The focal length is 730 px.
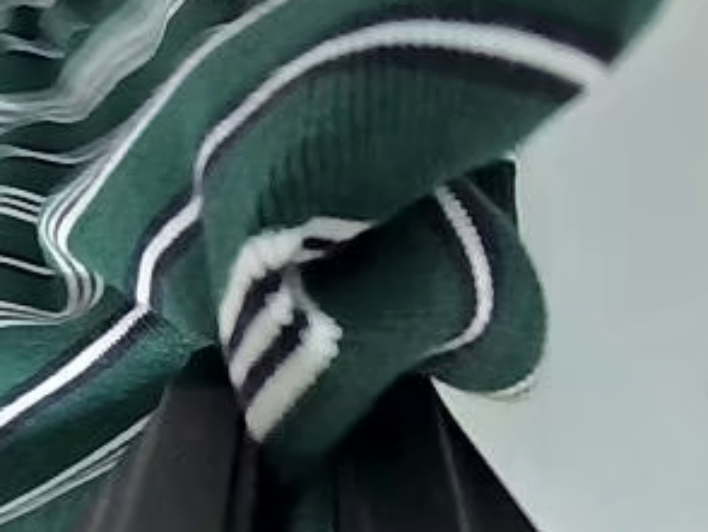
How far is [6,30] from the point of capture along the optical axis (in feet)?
0.770

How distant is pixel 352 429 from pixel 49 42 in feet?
0.682

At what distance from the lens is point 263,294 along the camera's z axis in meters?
0.062

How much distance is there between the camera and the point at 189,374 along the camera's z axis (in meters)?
0.068

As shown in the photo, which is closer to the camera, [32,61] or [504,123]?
[504,123]

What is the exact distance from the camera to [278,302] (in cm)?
6.1

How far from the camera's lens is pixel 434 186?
0.066 m

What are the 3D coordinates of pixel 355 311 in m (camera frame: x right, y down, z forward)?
(0.000, 0.004, 0.065)

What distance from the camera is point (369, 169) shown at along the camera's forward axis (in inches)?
2.50

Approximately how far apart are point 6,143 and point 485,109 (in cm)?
18.0

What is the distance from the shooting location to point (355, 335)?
2.50 inches

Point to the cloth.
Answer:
(345,297)

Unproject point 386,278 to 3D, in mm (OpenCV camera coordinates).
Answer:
(3, 1, 68)

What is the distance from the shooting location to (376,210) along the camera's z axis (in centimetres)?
6.6

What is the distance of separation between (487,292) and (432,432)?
0.019 meters

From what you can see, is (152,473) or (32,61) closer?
(152,473)
